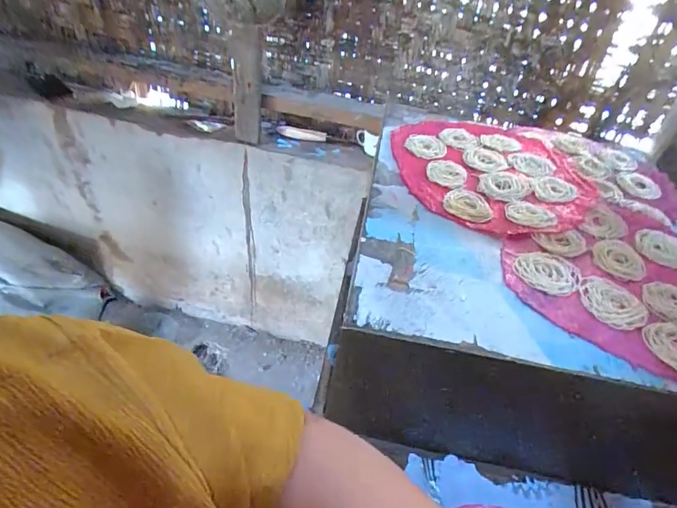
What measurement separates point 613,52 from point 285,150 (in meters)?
0.76

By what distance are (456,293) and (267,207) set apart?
79.5 centimetres

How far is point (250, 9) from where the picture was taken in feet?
2.79

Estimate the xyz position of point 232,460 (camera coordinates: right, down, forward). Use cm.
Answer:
(-6.5, 12.7, 26.6)

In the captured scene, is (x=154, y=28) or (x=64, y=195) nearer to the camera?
(x=154, y=28)

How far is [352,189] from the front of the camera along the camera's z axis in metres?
1.19

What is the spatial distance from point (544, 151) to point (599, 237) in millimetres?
214

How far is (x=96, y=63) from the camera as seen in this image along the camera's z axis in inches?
45.47

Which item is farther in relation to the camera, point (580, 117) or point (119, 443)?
point (580, 117)

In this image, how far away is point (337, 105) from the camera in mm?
1063

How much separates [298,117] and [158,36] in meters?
0.41

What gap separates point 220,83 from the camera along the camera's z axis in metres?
1.06

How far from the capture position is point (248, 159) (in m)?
1.11

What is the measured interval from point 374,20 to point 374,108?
0.19 meters

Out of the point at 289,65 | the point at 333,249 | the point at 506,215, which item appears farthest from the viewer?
the point at 333,249

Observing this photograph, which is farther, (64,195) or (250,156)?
(64,195)

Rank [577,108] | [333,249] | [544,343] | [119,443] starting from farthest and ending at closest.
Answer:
[333,249], [577,108], [544,343], [119,443]

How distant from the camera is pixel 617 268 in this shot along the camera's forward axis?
0.58 m

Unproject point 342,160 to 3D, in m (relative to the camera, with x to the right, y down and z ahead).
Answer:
(0.010, -0.244, 1.123)

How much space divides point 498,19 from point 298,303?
1.00 meters

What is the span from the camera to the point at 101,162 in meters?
1.24

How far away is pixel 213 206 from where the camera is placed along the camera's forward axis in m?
1.23

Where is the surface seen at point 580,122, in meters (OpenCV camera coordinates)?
(0.578, -0.313, 1.029)
